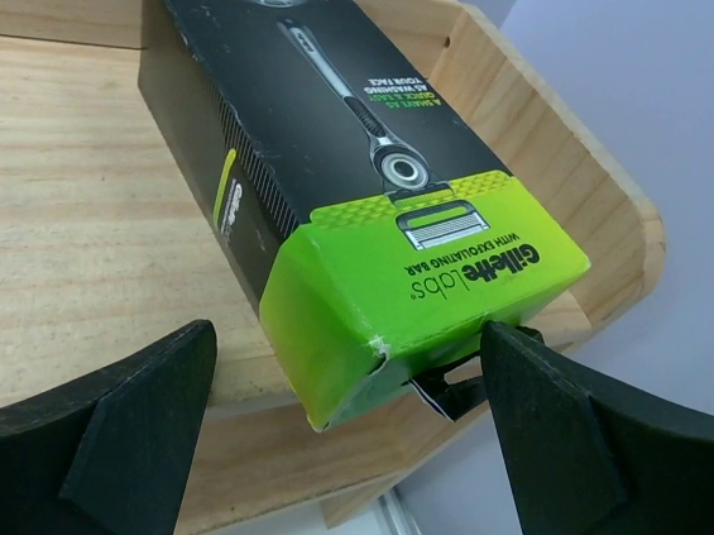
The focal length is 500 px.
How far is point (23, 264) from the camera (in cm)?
15.9
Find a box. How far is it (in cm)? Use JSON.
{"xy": [377, 234], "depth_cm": 14.3}
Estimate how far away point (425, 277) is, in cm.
13.9
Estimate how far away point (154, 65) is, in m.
0.203
